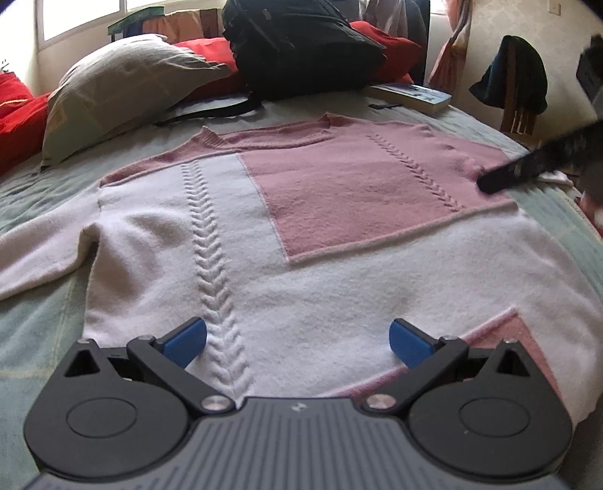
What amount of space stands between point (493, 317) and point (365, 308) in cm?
9.5

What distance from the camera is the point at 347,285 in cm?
17.8

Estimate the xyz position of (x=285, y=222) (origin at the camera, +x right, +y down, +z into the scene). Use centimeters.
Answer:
(-1.1, -2.5, 22.1)

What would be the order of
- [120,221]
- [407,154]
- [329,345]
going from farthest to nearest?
[407,154] > [120,221] > [329,345]

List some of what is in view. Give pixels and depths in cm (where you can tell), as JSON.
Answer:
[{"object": "grey pillow", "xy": [124, 86], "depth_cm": 41.3}, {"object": "black backpack", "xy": [301, 45], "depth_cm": 43.7}, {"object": "pale green bedcover", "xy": [37, 331]}]

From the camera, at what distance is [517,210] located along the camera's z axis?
0.251m

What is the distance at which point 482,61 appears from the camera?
47.00 inches

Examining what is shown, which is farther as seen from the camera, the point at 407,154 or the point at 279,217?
the point at 407,154

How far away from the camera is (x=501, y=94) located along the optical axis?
2.804 ft

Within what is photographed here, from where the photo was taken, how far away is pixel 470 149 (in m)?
0.370

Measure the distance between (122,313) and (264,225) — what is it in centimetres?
12.4

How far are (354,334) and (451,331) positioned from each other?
2.48 inches

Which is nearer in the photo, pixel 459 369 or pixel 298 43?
pixel 459 369

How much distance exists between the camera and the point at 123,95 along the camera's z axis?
1.361 feet

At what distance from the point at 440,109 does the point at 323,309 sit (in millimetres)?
729

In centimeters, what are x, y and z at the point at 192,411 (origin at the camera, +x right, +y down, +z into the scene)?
(-2.7, 4.0, 6.0)

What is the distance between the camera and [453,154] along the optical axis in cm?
33.5

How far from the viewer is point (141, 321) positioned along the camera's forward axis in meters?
0.152
